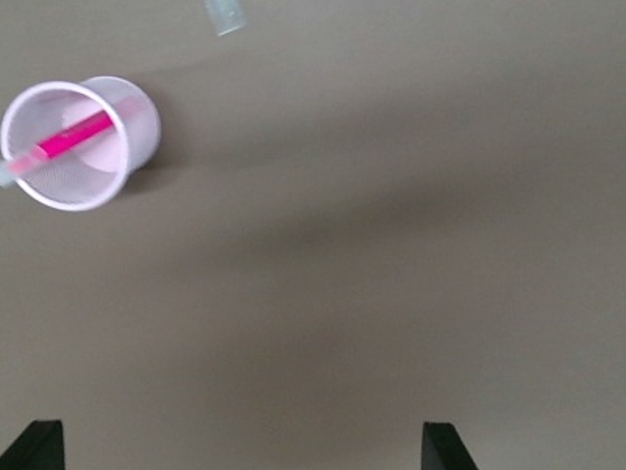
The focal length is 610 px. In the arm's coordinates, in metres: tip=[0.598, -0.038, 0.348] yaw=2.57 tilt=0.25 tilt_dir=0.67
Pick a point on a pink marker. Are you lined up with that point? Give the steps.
Pink marker: pixel (10, 169)
Spot straight below the gripper: (304, 146)
Gap right in the picture: about -0.198 m
Gap up in the picture: about 0.010 m, ignoring height (the point only appears below the landing spot because of the viewpoint)
Picture right, in the arm's axes = (cos(yaw), sin(yaw)) = (cos(2.57), sin(2.57)) = (-0.841, 0.541)
Picture up, in the arm's axes = (-sin(yaw), cos(yaw)) = (-0.541, -0.841)
Move = gap right * picture right + gap up * picture up = -0.198 * (-0.841, 0.541) + 0.010 * (-0.541, -0.841) = (0.161, -0.116) m
Goal = tip + move = (0.598, -0.038) + (0.161, -0.116) = (0.759, -0.154) m
Distance to move = sqrt(0.161^2 + (-0.116)^2) = 0.198 m
Lined up (within 0.02 m)? 0.198 >= 0.02, so no
